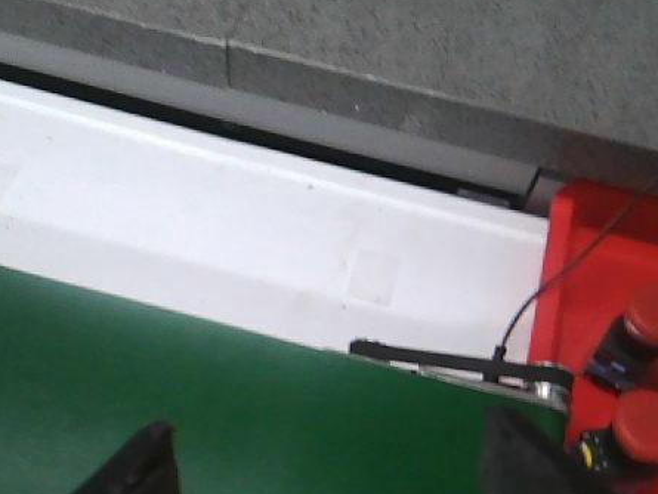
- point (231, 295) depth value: 468 millimeters
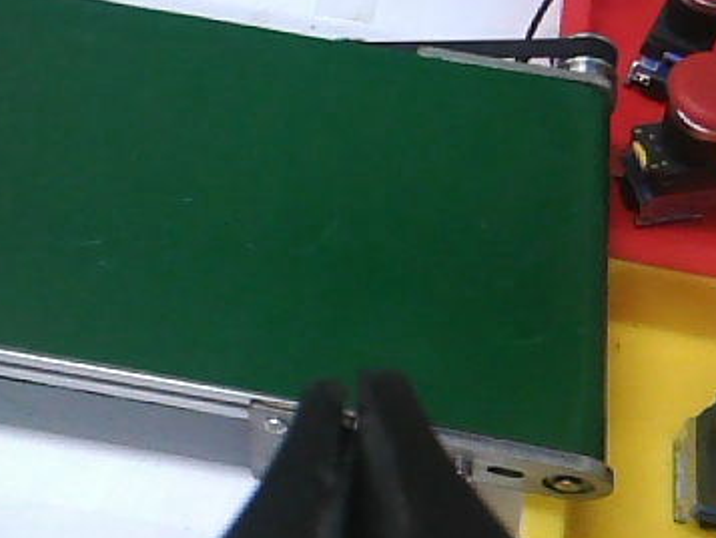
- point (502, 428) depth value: 308 millimeters
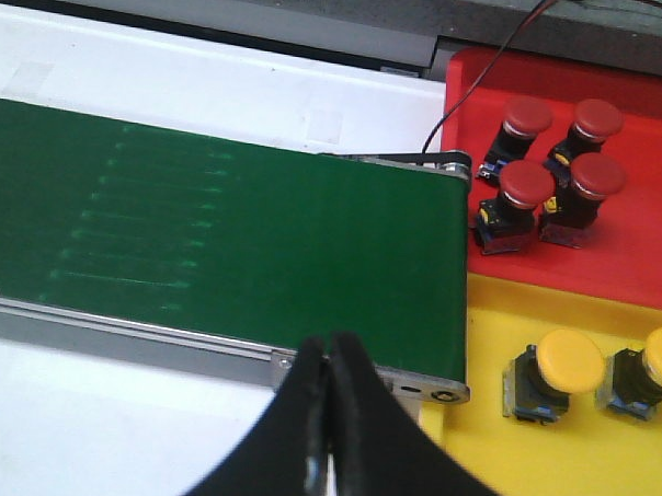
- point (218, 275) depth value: 326 millimeters
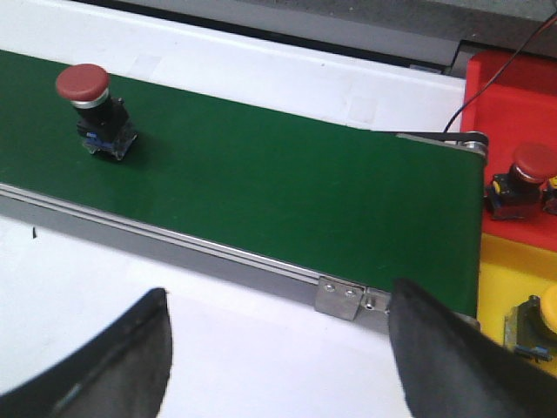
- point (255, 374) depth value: 338 millimeters
